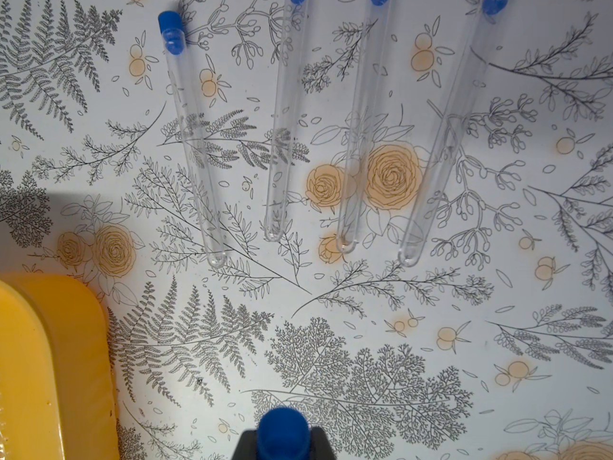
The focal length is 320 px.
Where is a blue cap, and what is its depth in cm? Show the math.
Pixel: (285, 442)
Opposite edges: (257, 446), (309, 448)
Apparent size = sqrt((309 - 257)^2 + (448 - 446)^2) = 52 px
Actual size ≈ 1.3 cm
Distance from the camera = focal length * actual size / apparent size = 320 * 1.3 / 52 = 8.0 cm
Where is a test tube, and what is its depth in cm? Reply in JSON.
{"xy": [170, 20], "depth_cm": 20.9}
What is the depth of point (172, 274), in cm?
24.8
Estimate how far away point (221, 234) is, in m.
0.236
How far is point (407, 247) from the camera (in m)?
0.208
